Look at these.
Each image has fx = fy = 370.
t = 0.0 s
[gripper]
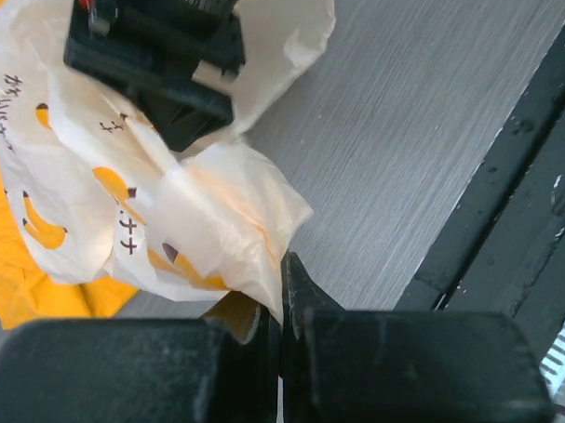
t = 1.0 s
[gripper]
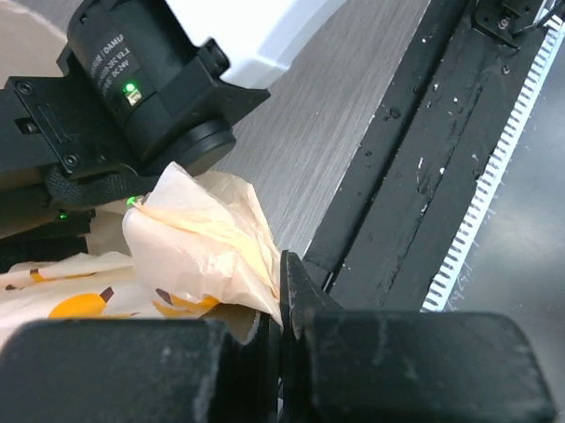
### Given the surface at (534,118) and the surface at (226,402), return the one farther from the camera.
surface at (534,118)

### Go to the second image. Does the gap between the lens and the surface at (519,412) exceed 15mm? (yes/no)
yes

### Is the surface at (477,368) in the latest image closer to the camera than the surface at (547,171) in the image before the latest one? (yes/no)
yes

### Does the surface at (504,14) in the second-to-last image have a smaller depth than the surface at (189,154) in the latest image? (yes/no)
no

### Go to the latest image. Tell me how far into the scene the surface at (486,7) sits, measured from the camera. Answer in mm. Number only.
429

